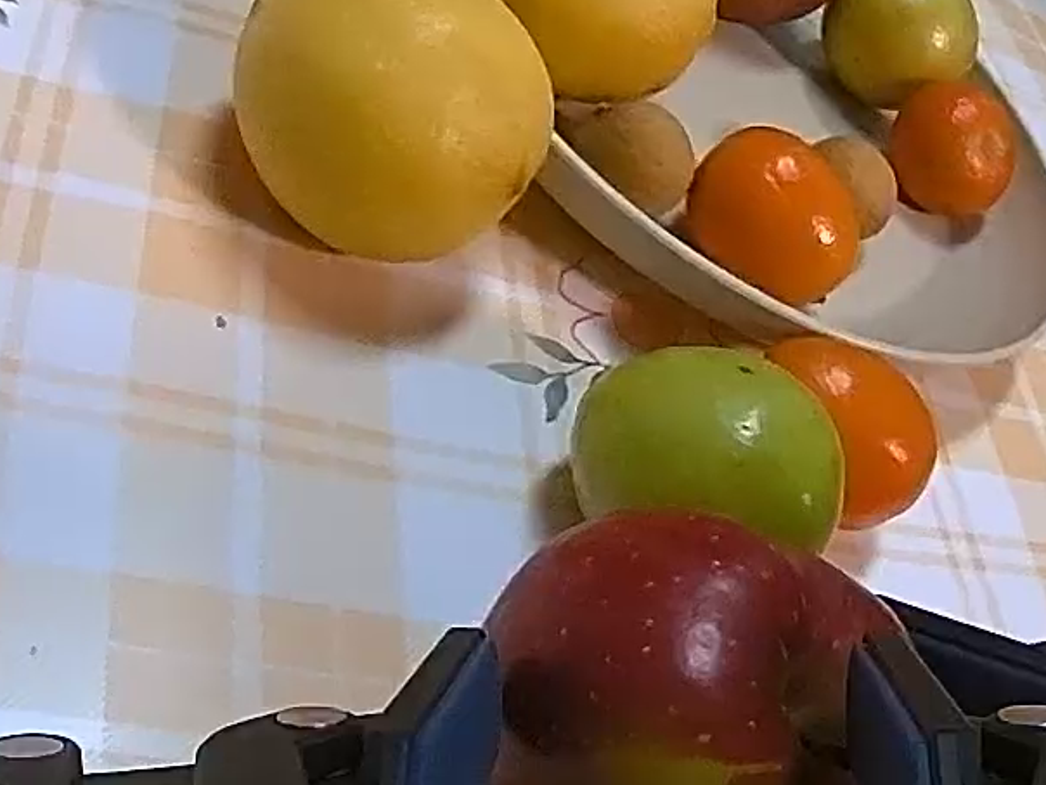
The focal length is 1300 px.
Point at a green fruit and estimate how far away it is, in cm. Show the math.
Position in the image: (679, 428)
Opposite edges: (575, 419), (842, 461)
Apparent size = sqrt((842 - 575)^2 + (461 - 419)^2) = 270 px
Real size ≈ 4.6 cm
Depth = focal length * real size / apparent size = 1300 * 4.6 / 270 = 22.1 cm
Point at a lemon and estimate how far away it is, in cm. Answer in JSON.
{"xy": [392, 101], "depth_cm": 21.3}
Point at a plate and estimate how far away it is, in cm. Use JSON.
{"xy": [939, 288], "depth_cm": 34.6}
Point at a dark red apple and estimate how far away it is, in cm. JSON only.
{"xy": [671, 648], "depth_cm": 14.2}
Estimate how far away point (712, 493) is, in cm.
21.1
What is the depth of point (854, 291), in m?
0.33
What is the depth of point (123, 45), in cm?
24.8
